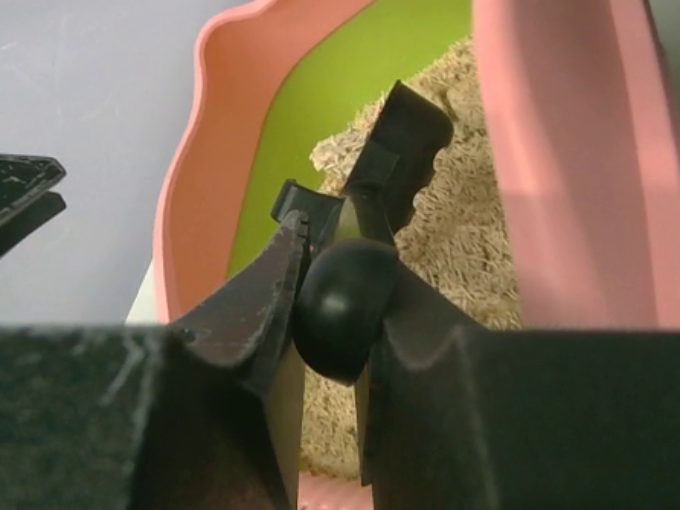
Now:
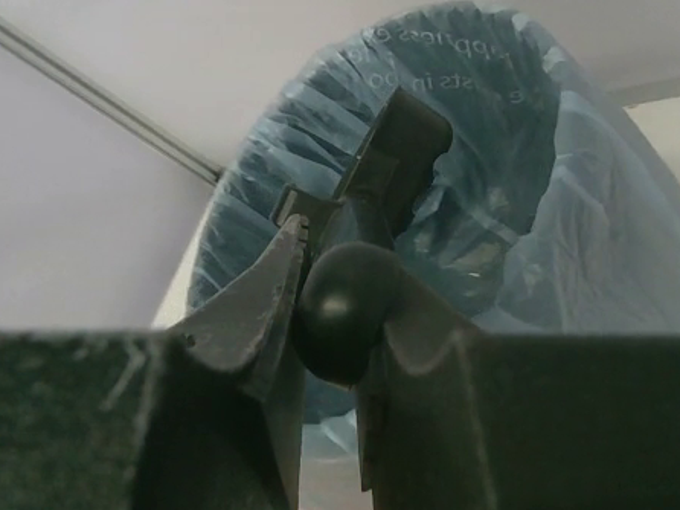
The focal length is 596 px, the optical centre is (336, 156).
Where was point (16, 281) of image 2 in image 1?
[54, 48]
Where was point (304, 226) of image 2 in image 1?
on the gripper
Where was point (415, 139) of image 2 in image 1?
moved
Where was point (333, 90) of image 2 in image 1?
out of view
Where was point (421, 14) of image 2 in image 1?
out of view
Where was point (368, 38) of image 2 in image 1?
out of view
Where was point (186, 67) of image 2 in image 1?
out of view
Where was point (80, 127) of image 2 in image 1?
out of view
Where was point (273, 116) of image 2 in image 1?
out of view
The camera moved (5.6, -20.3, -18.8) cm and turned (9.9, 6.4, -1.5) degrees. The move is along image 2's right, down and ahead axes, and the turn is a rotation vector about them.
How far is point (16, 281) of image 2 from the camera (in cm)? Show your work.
Match in image 1: (54, 48)
Lens distortion: small
Corrected for the turn = (54, 48) rotated by (-9.9, -6.4, 1.5) degrees = (-25, 140)
Disparity in y = 140 - 281 = -141 px
Pixels from centre = 140 - 156 = -16 px
Depth = (focal length * move down - pixels from centre * move ahead) / disparity = (596 * (-20.3) - (-16) * (-18.8)) / (-141) = (-12098.8 - 300.8) / (-141) = -12399.6 / (-141) = 87.9 cm
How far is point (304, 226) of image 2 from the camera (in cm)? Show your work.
Match in image 1: it moves with the camera, so can't triangulate
Depth ~ 13.3 cm
